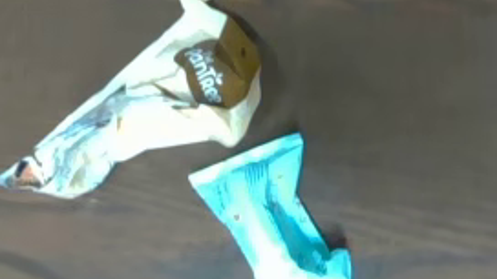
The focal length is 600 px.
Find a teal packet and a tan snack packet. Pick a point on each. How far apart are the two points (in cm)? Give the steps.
Teal packet: pixel (247, 185), depth ≈ 39.8 cm
Tan snack packet: pixel (183, 93), depth ≈ 43.6 cm
Gap across the image ≈ 7.2 cm
Depth gap = 43.6 - 39.8 = 3.8 cm
Total distance = sqrt(gap across the image^2 + depth gap^2) = sqrt(7.2^2 + 3.8^2) = 8.1 cm
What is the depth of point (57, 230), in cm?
46.6
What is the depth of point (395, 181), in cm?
42.0
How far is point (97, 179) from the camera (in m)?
0.45
